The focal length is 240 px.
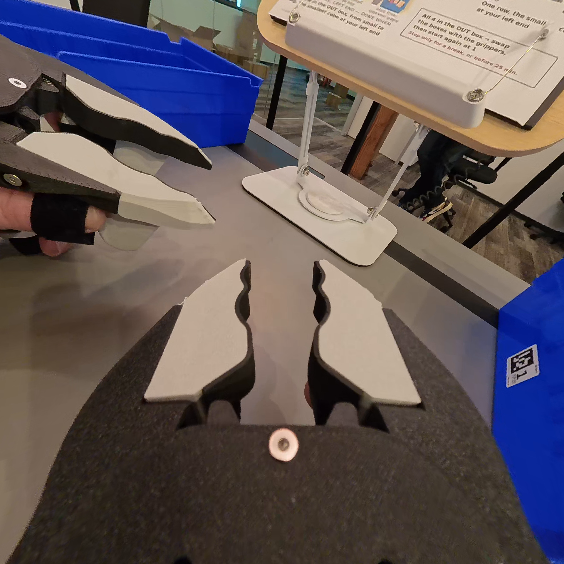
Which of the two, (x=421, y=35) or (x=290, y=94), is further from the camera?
(x=290, y=94)

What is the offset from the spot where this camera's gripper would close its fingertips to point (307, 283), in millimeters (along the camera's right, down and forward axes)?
(26, 12, 110)

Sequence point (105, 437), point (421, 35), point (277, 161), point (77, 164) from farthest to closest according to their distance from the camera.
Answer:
point (277, 161)
point (421, 35)
point (77, 164)
point (105, 437)

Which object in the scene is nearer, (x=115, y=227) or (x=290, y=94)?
(x=115, y=227)

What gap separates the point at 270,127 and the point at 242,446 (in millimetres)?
2000

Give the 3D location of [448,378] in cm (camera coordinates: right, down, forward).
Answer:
(4.7, 2.7, 6.7)

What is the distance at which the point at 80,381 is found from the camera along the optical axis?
142 mm

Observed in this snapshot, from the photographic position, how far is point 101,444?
0.171 feet

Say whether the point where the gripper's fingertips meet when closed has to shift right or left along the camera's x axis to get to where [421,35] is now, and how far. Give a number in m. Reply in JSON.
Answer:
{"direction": "right", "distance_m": 0.130}

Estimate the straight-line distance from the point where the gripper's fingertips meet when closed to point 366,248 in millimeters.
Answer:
218

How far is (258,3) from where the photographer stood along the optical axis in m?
4.459

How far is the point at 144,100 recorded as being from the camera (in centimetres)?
28.4

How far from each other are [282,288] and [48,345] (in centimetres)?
17.6

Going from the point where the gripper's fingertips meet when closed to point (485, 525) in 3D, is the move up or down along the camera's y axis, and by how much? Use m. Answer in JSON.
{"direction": "down", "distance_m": 0.051}

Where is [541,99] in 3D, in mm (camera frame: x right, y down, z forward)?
(211, -149, 193)

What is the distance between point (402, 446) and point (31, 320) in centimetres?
21.9

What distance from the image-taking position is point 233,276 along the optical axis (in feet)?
0.358

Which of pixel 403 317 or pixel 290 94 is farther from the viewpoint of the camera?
pixel 290 94

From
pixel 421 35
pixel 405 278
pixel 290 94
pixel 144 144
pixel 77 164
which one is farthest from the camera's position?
pixel 290 94

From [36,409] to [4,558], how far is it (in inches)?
2.26

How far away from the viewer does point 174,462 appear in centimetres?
4.6

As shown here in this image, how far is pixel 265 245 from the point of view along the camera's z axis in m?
0.276

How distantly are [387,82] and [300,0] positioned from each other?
14.8 cm

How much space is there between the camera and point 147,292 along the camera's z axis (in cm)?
19.4

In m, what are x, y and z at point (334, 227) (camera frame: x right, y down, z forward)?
(0.075, -0.077, 0.337)

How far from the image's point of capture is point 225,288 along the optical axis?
0.101 meters

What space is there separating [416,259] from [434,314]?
0.341ft
